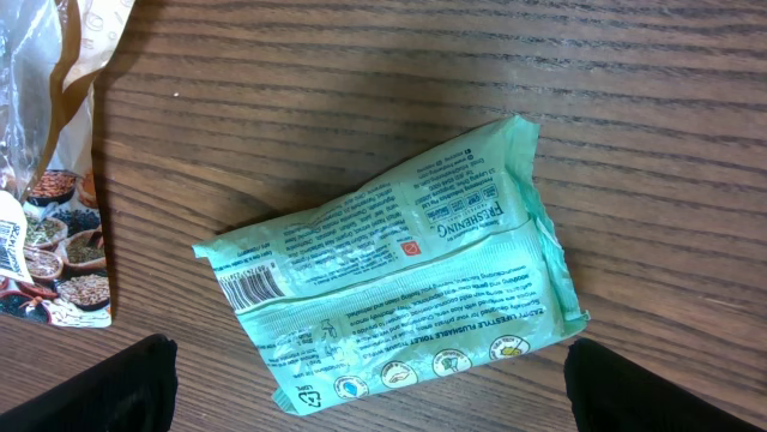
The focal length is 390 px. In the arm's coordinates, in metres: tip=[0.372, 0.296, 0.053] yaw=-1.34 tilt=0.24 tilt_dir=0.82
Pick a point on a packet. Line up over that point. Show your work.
Packet: pixel (396, 287)
Spot straight below the gripper: (394, 297)
Offset right in the image ~ 0.001 m
Offset up in the image ~ 0.004 m
Image right, in the arm's axes = (cos(yaw), sin(yaw)) = (cos(-1.34), sin(-1.34)) = (0.229, -0.973)
Image up, in the arm's axes = (-sin(yaw), cos(yaw)) = (0.973, 0.229)
Move = offset right * image right + offset up * image up = 0.001 * (0.229, -0.973) + 0.004 * (0.973, 0.229) = (0.004, 0.000) m
New position = tip + move = (0.372, 0.296) + (0.004, 0.000) = (0.376, 0.296) m
Distance to move = sqrt(0.004**2 + 0.000**2) = 0.004 m
Lined up to begin with (within 0.02 m)? 0.004 < 0.02, so yes
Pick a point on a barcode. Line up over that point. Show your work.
Barcode: pixel (248, 286)
Spot straight below the gripper: (394, 297)
Offset right in the image ~ -0.051 m
Offset up in the image ~ 0.001 m
Image right, in the arm's axes = (cos(yaw), sin(yaw)) = (cos(-1.34), sin(-1.34)) = (0.229, -0.973)
Image up, in the arm's axes = (-sin(yaw), cos(yaw)) = (0.973, 0.229)
Move = offset right * image right + offset up * image up = -0.051 * (0.229, -0.973) + 0.001 * (0.973, 0.229) = (-0.011, 0.050) m
New position = tip + move = (0.372, 0.296) + (-0.011, 0.050) = (0.361, 0.346) m
Distance to move = sqrt((-0.011)**2 + 0.050**2) = 0.051 m
Lined up to begin with (within 0.02 m)? 0.051 >= 0.02, so no
